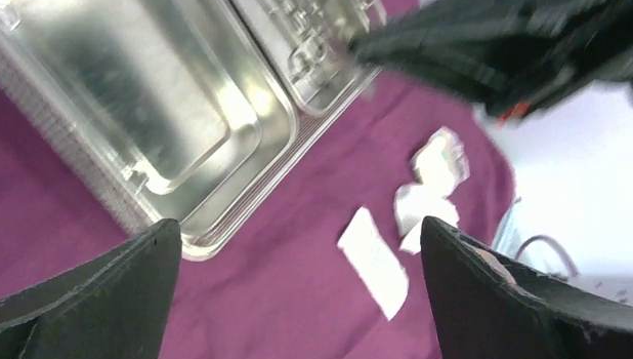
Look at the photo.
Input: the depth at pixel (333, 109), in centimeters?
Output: 41.3 cm
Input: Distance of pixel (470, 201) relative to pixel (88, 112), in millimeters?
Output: 569 mm
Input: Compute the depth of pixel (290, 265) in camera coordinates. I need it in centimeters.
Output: 42.7 cm
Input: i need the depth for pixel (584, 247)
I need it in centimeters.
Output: 85.5 cm
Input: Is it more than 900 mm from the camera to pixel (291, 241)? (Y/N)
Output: N
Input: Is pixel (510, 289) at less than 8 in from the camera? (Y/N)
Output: Y
